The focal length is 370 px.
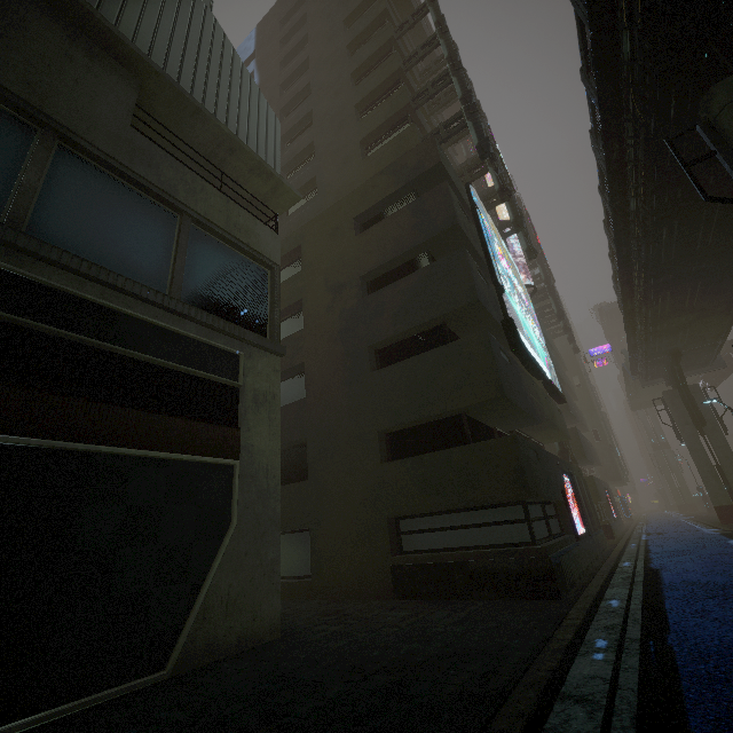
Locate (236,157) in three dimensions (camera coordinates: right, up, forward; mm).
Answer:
(-3744, 6019, 10555)

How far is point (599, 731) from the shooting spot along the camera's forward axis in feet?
10.0

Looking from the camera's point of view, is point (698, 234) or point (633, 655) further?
point (698, 234)

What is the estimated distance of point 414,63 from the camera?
739 inches

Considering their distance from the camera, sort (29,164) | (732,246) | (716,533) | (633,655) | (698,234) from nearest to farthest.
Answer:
1. (633,655)
2. (29,164)
3. (698,234)
4. (732,246)
5. (716,533)

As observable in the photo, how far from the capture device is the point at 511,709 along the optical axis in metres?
3.51

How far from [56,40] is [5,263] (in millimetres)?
5306

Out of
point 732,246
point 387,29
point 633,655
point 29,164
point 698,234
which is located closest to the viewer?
point 633,655

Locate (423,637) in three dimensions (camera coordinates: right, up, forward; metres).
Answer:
(0.93, -4.46, 6.03)

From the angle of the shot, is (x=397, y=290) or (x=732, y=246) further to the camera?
(x=732, y=246)

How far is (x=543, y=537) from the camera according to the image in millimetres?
9406

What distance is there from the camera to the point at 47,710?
4355mm

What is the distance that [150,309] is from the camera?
6996 millimetres

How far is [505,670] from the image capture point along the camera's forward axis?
171 inches

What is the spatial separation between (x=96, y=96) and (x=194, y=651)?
34.7ft

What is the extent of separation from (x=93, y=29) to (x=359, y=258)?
8989 mm

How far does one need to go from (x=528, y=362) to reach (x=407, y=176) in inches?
328

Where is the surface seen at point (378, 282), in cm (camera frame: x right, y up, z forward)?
(46, 320, 1395)

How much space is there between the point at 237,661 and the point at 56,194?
27.9ft

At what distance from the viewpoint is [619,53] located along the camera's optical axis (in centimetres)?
909

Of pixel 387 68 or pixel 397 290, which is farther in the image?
pixel 387 68

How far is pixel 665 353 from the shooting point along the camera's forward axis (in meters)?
25.6

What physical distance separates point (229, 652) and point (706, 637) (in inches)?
277
